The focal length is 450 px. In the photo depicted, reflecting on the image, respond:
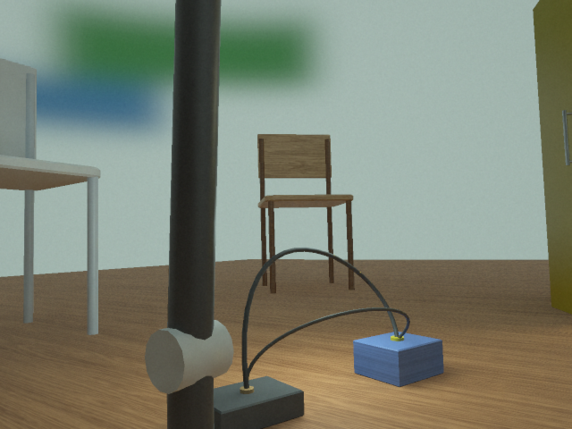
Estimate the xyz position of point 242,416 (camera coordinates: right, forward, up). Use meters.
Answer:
(-0.054, 0.552, -0.249)

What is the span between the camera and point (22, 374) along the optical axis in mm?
843

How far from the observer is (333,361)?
0.88m

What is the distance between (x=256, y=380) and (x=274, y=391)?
0.198ft

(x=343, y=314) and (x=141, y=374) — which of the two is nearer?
(x=343, y=314)

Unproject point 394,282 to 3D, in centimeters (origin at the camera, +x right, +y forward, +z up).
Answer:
(59.1, 243.3, -37.2)

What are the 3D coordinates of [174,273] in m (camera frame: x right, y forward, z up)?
(-0.103, 0.413, -0.055)

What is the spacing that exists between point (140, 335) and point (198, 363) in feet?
2.83

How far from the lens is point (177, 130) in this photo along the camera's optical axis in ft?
1.37

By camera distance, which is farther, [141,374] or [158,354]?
[141,374]

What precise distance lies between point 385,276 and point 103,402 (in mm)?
2365

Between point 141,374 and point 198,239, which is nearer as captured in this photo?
point 198,239

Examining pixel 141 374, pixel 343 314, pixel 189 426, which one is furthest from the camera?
pixel 141 374

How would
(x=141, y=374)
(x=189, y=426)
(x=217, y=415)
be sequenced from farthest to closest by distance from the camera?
1. (x=141, y=374)
2. (x=217, y=415)
3. (x=189, y=426)

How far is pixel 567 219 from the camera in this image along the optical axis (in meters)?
1.31

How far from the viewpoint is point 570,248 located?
1.30 m

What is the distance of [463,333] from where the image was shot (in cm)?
110.0

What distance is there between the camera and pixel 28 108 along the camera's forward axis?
4.851ft

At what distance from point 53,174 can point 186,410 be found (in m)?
0.97

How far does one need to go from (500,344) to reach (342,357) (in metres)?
0.36

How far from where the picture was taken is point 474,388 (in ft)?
2.30

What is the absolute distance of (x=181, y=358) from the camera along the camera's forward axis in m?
0.39

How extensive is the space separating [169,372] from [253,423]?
0.693 ft
